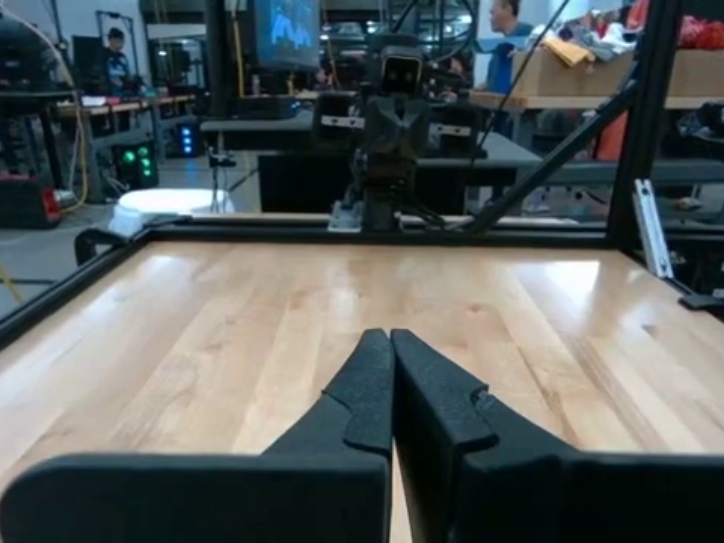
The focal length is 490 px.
**Does the camera see the surface at (216,468) from a shorter distance than the surface at (98,401)? (yes/no)**
Yes

**Distance from camera: which is greater, the surface at (388,38) or the surface at (721,86)?**
The surface at (721,86)

**how far away is the surface at (720,74) from the camera in this shot
Measure in mm.**
1570 millimeters

**Not the pixel distance, the real one: how far is the surface at (98,401) from the surface at (216,468) (mm)?**
404 millimeters

**Can you tell how far the surface at (139,409) is from the camera (mm)?**
370 millimeters

**Tell me the distance between the camera and the surface at (717,62). Measure in mm.**
1557 millimeters

**Find the real distance, not the image one, between the surface at (720,74) and the surface at (717,62). Measure in mm.**
40 millimeters

